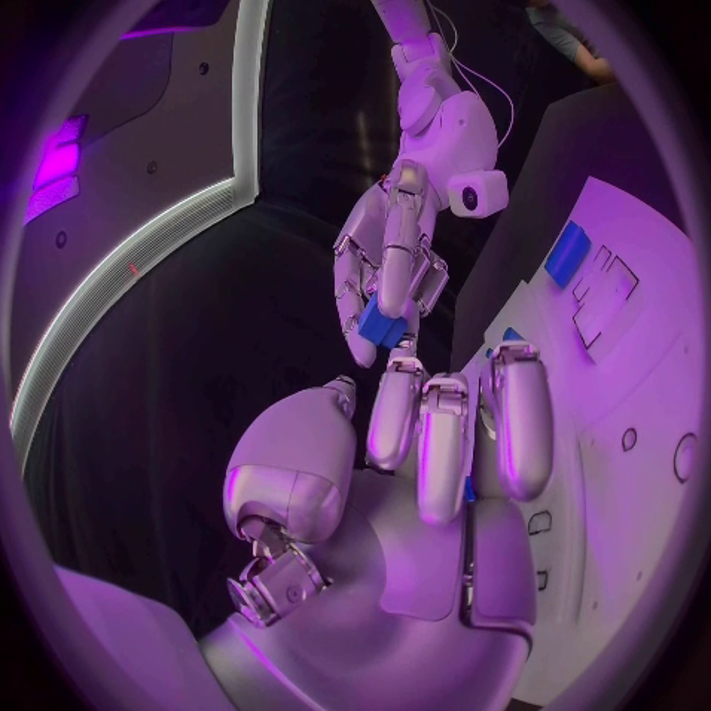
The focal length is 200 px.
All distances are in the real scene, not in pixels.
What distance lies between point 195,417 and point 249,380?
0.667ft

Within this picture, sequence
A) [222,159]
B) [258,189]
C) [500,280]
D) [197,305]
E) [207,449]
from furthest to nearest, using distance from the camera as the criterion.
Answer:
[258,189], [222,159], [197,305], [207,449], [500,280]

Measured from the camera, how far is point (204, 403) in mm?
525

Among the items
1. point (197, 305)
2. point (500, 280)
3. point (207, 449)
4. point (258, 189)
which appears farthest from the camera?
point (258, 189)

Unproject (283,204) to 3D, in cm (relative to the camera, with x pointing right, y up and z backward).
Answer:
(-54.4, 90.7, -129.5)

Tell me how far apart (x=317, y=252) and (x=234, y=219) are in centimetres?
72.0

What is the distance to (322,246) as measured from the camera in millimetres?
1042

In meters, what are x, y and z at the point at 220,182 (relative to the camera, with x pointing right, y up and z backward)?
(-0.919, 0.942, -0.991)

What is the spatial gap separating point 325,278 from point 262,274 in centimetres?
30.0

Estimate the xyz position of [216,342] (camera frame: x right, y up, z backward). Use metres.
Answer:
(-0.515, 0.037, -0.641)

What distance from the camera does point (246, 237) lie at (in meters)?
1.014

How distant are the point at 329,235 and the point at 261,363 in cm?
78.3

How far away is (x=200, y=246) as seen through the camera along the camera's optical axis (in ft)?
3.049

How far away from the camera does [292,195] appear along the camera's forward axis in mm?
1227

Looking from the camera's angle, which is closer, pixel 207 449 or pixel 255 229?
pixel 207 449

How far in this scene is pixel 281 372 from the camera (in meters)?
0.630

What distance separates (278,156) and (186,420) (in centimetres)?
138.3

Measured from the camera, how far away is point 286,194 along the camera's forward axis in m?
1.238

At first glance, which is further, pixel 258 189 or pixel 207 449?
pixel 258 189

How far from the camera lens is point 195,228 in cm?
96.4

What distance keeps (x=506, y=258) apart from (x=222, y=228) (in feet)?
4.876

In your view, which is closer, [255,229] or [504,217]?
[504,217]

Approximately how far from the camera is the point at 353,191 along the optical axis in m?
0.995
